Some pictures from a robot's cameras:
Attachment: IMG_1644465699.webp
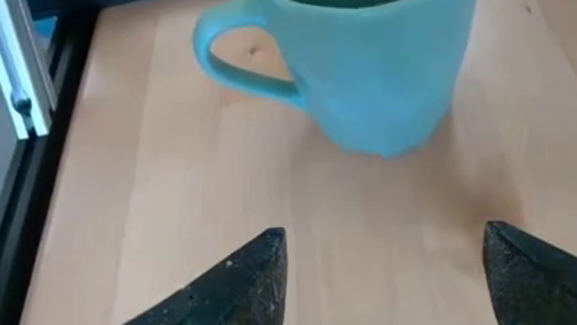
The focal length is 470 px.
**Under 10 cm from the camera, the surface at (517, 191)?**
No

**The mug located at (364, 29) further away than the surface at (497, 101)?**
No

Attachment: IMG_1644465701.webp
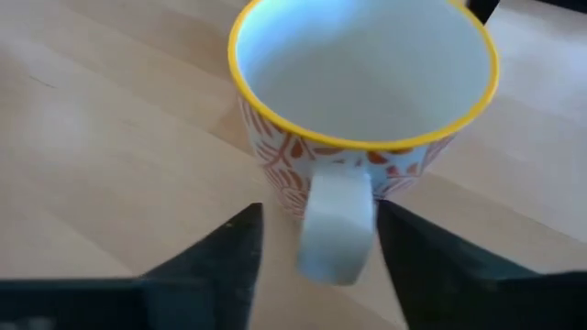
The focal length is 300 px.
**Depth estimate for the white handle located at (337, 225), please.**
About 8 cm

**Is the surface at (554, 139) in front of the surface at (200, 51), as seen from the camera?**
Yes

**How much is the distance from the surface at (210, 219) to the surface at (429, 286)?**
About 13 cm

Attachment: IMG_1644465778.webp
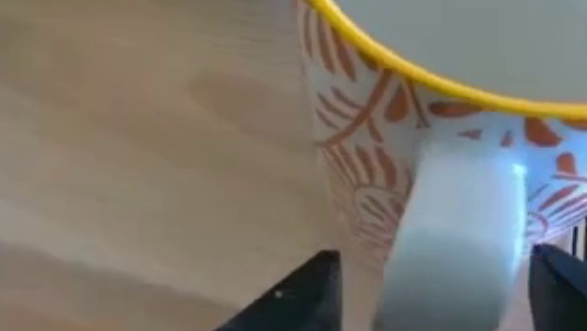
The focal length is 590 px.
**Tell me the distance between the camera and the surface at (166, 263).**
About 18 cm

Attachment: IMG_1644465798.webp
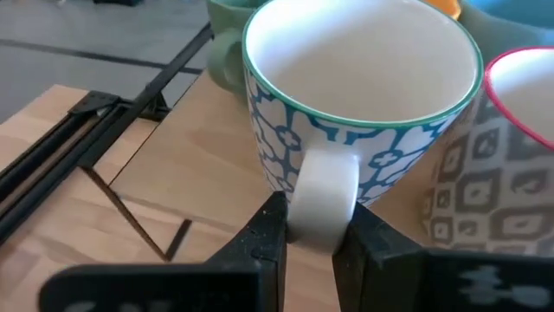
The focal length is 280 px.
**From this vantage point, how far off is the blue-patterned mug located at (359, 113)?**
About 13 cm

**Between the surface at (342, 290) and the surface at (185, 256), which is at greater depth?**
The surface at (185, 256)

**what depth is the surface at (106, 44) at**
About 220 cm

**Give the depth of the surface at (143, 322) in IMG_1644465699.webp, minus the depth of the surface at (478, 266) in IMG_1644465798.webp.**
3 cm

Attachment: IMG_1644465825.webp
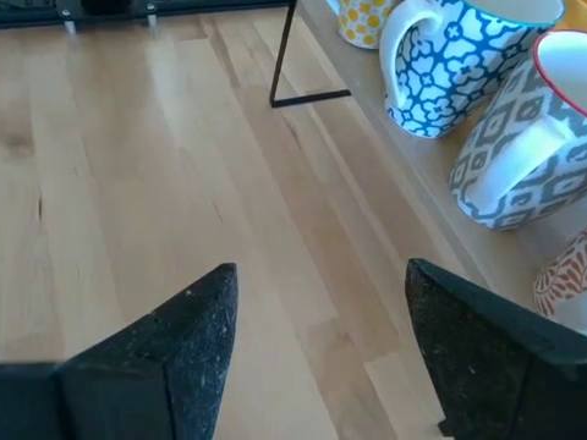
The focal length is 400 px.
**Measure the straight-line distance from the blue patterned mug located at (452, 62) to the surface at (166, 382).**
About 26 cm

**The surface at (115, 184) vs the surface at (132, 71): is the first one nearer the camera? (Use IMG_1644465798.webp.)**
Yes

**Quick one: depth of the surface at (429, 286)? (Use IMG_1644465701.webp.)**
About 8 cm

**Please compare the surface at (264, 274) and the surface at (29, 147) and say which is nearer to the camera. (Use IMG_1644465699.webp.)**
The surface at (264, 274)

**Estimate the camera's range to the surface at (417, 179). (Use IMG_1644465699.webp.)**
About 22 cm

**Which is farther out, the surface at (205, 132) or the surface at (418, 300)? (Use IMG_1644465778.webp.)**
The surface at (205, 132)

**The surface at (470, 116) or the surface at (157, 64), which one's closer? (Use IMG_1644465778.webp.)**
The surface at (470, 116)

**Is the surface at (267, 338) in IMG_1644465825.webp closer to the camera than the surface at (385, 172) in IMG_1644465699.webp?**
No

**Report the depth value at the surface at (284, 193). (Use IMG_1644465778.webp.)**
About 19 cm

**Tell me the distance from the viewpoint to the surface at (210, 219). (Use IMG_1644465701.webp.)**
About 18 cm

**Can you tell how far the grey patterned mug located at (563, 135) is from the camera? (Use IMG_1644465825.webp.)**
About 20 cm

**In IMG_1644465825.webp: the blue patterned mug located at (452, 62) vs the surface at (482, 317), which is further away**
The blue patterned mug located at (452, 62)

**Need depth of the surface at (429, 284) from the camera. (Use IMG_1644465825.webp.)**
About 9 cm

